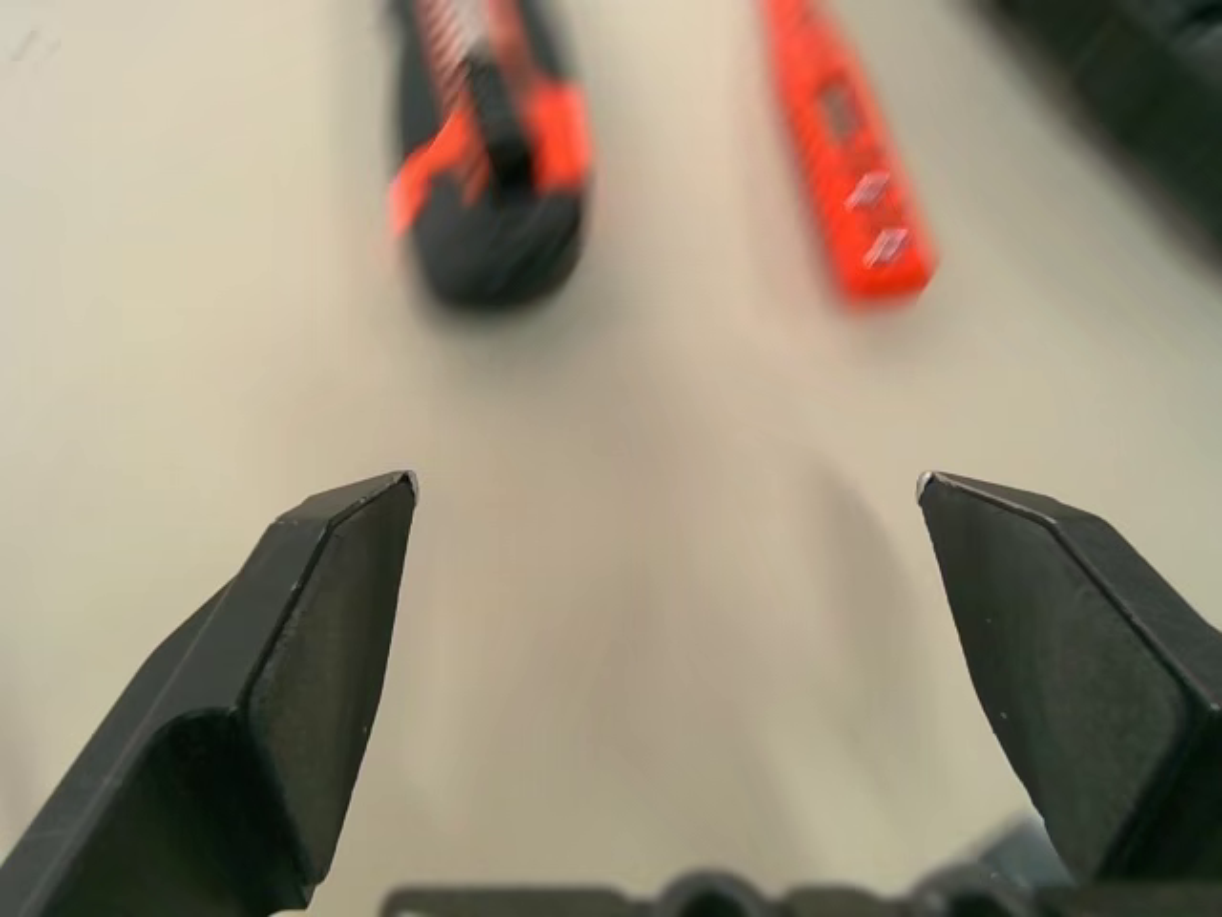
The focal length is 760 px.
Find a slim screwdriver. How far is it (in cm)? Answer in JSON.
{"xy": [839, 161], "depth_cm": 14.9}
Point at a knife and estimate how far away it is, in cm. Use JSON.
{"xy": [485, 174], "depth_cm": 13.7}
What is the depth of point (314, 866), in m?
0.067
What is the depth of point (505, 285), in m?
0.136
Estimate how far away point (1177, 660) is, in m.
0.059
